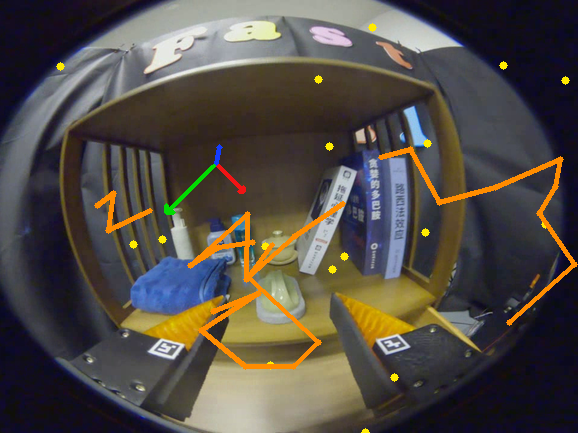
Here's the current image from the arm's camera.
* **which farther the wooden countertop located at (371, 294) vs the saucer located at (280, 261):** The saucer
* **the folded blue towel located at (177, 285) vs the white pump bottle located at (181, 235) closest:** The folded blue towel
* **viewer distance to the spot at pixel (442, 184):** 8.7 inches
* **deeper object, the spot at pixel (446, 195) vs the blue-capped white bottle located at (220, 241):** The blue-capped white bottle located at (220, 241)
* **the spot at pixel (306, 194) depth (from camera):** 21.2 inches
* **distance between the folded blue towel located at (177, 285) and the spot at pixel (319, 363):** 10.1 inches
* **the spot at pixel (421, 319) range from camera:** 8.9 inches
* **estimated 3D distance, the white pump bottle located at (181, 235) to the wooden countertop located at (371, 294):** 17.3 inches
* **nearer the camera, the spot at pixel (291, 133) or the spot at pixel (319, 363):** The spot at pixel (319, 363)
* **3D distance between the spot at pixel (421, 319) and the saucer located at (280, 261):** 13.3 inches
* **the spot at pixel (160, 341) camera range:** 2.3 inches
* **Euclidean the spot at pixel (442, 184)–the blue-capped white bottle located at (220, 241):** 18.6 inches
